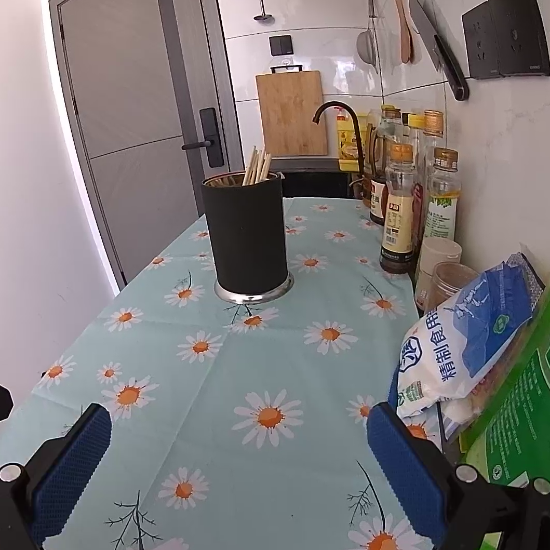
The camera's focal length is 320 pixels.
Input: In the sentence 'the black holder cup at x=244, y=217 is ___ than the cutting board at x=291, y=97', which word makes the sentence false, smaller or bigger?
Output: bigger
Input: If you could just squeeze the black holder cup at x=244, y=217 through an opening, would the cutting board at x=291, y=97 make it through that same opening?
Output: no
